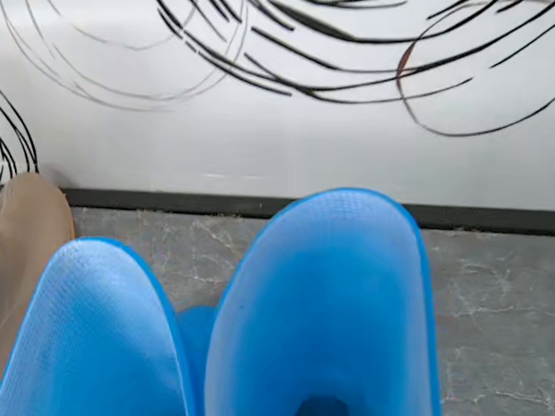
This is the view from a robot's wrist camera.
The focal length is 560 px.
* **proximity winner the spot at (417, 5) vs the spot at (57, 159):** the spot at (417, 5)
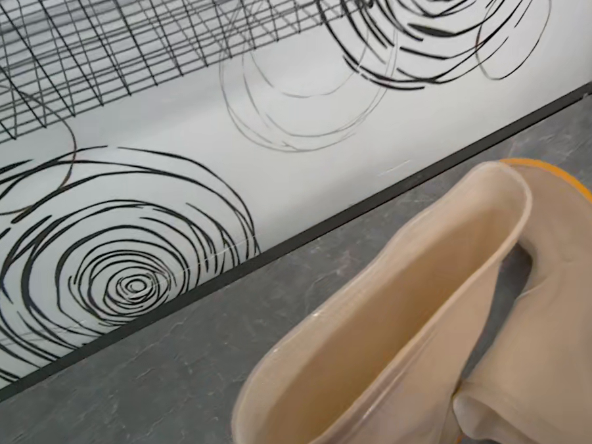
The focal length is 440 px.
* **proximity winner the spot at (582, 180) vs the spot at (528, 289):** the spot at (528, 289)
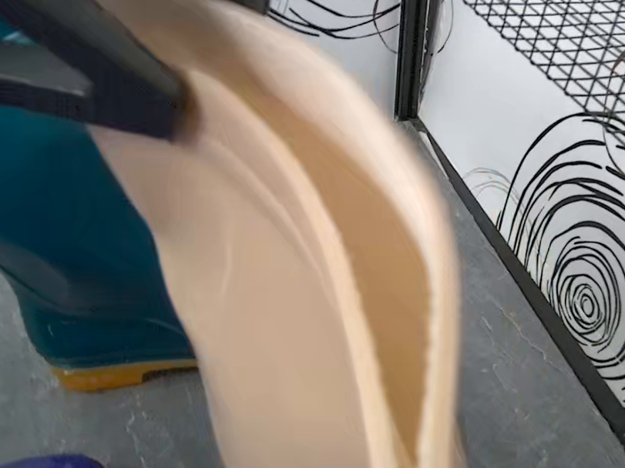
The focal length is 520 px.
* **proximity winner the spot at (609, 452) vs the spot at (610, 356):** the spot at (609, 452)
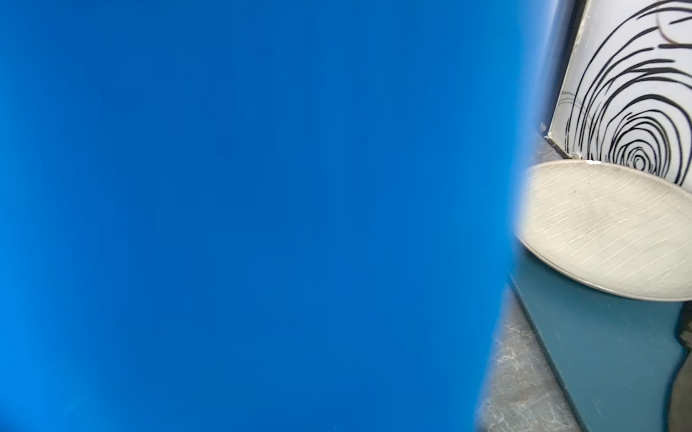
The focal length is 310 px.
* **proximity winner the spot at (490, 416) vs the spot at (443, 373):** the spot at (443, 373)
